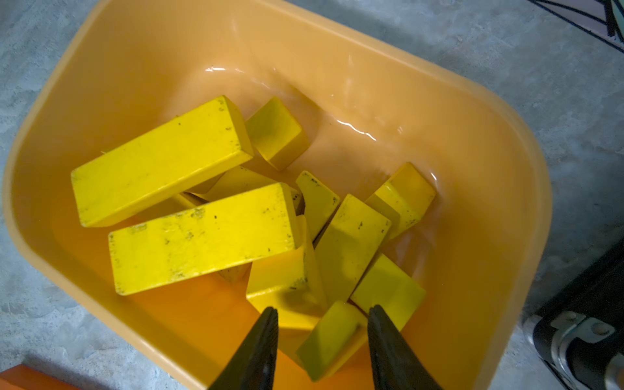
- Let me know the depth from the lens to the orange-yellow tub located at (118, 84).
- 15.1 cm
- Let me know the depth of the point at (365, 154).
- 15.5 cm
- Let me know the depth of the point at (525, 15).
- 16.7 cm
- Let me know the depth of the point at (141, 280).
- 10.2 cm
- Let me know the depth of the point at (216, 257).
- 10.0 cm
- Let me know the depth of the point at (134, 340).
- 8.9 cm
